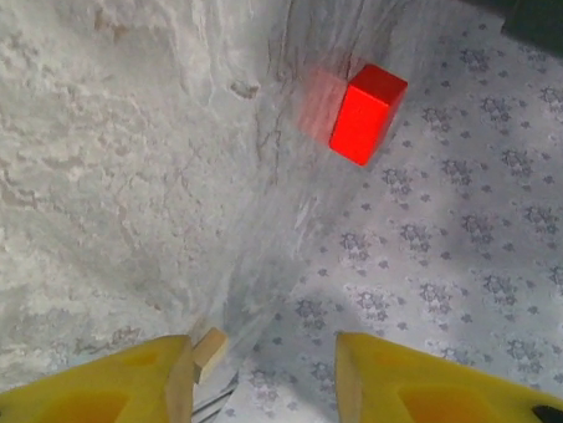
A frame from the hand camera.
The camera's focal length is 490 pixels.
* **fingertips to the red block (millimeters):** 239
